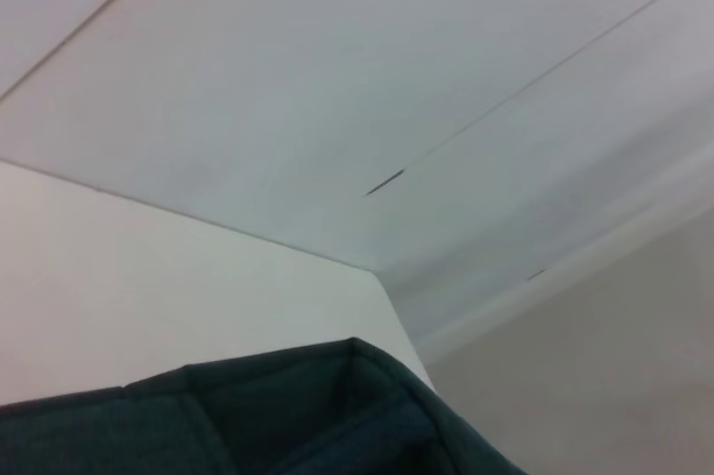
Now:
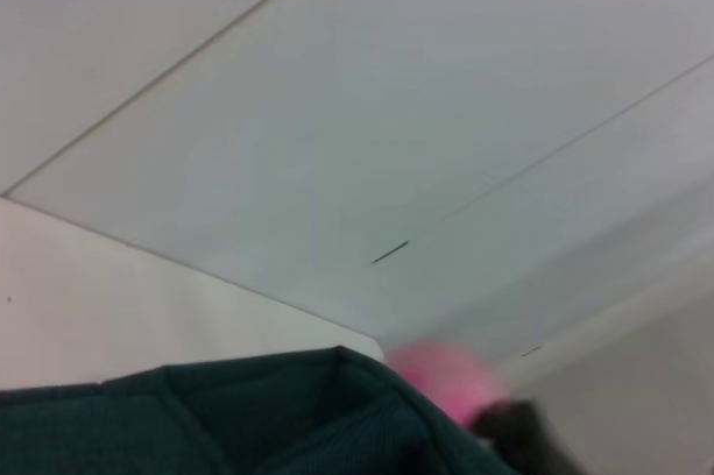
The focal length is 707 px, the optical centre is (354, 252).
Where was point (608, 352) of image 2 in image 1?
[612, 273]
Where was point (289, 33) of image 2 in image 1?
out of view
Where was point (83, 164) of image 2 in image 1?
[37, 101]
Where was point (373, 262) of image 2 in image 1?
[367, 194]
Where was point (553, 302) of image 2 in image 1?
[557, 225]
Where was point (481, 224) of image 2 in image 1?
[481, 148]
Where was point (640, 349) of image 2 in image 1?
[644, 269]
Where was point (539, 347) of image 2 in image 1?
[543, 272]
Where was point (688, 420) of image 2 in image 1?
[694, 338]
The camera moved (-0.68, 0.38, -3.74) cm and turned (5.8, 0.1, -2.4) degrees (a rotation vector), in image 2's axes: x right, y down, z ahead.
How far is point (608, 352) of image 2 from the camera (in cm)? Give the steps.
Match in image 1: (612, 273)
Lens distortion: small
Without the rotation = (612, 273) rotated by (-5.8, -0.1, 2.4) degrees = (610, 356)
Shift in y = 356 - 352 = 4 px, too small to triangulate
Depth by eye ≈ 146.5 cm
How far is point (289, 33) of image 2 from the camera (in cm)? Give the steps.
Match in image 1: out of view, so can't triangulate
Depth by eye ≈ 42.7 cm
